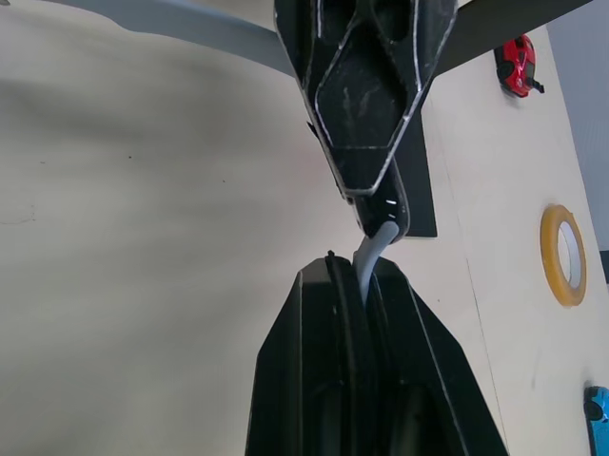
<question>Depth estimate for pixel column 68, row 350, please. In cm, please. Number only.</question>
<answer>11.6</answer>
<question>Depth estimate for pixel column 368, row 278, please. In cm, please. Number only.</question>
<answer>7.4</answer>
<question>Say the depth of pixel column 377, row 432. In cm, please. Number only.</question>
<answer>6.1</answer>
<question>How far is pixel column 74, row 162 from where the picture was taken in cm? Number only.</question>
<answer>12.5</answer>
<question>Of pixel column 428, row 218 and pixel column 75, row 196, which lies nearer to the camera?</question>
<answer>pixel column 75, row 196</answer>
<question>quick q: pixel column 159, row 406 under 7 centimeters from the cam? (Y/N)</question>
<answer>N.</answer>
